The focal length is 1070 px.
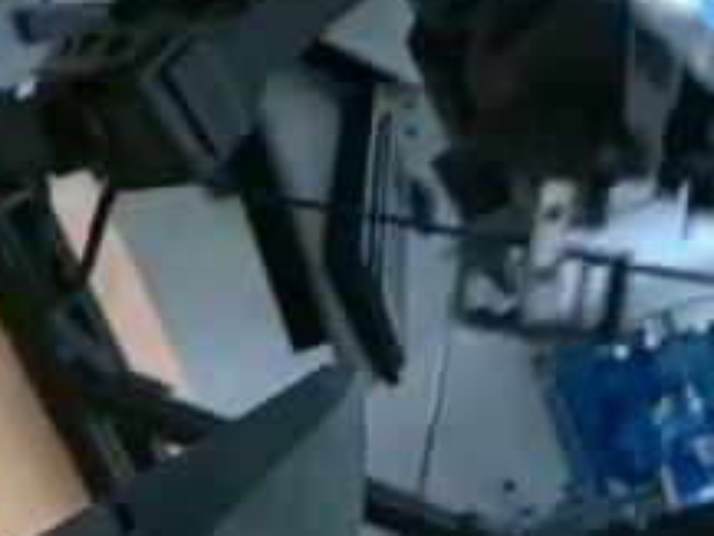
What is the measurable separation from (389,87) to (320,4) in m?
0.703

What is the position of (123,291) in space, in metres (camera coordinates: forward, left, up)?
(0.757, 0.153, -0.014)

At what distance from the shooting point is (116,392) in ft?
2.114

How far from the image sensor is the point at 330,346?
102.2cm

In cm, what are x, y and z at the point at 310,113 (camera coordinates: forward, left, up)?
(116.1, 4.6, 16.7)

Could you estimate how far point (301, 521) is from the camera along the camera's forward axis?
0.287ft

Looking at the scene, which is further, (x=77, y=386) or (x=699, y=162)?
(x=77, y=386)

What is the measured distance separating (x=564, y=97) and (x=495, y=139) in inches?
1.06

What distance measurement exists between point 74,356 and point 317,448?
0.575 m

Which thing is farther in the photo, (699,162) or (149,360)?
(149,360)

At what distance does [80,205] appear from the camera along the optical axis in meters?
0.709

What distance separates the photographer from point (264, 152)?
102.3cm

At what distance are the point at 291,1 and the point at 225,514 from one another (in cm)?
57.2

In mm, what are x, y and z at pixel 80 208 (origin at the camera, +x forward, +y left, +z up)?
(709, 170, 39)

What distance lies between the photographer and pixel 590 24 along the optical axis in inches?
11.88

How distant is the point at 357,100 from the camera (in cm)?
127.2

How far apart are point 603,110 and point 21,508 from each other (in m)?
0.407

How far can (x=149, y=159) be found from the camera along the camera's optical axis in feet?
1.969

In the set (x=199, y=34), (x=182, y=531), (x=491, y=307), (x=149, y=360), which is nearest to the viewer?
(x=182, y=531)

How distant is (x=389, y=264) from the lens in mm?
1103

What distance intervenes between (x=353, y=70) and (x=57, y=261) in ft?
2.287

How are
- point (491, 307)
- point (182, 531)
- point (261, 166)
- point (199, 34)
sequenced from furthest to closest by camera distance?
point (261, 166) → point (199, 34) → point (491, 307) → point (182, 531)
